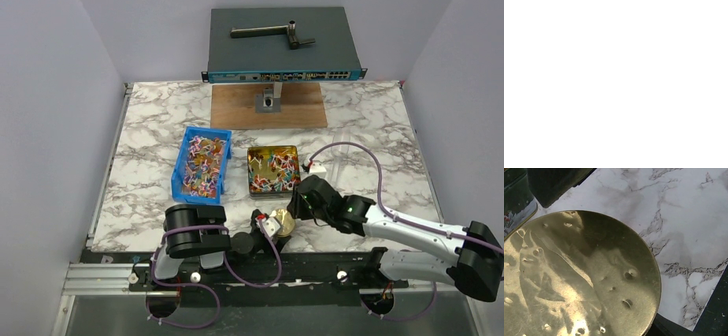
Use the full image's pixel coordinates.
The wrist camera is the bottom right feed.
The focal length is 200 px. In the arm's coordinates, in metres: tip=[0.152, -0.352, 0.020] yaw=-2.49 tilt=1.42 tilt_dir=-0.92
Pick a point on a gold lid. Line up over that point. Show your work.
Gold lid: at (573, 290)
Spot straight below the gripper: (578, 306)
Error right in the picture: about 0.000 m
Error up in the picture: about -0.019 m, ignoring height (the point only appears above the landing spot because of the viewpoint)
Picture right, in the arm's axes = (cos(yaw), sin(yaw)) = (cos(-2.49), sin(-2.49)) = (-0.795, -0.606)
Picture up, in the arm's axes = (-sin(yaw), cos(yaw)) = (0.606, -0.795)
Move = error right * picture right + error up * picture up = 0.000 * (-0.795, -0.606) + (-0.019) * (0.606, -0.795) = (-0.012, 0.015) m
New position = tip + move = (0.152, -0.352) + (-0.012, 0.015) = (0.140, -0.337) m
Distance to move = sqrt((-0.012)^2 + 0.015^2) = 0.019 m
Lined up before the move (within 0.02 m)? 0.019 < 0.02, so yes
